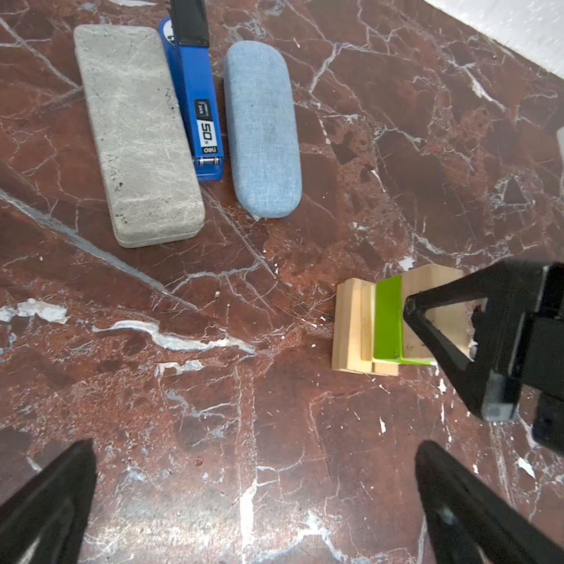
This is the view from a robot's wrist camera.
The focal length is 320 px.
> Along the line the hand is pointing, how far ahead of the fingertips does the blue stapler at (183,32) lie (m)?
0.242 m
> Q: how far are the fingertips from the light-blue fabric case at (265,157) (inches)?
9.0 in
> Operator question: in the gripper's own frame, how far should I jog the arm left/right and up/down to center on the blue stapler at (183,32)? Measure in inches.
2.2 in to the left; 5.5 in up
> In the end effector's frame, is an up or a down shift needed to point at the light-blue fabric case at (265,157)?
up
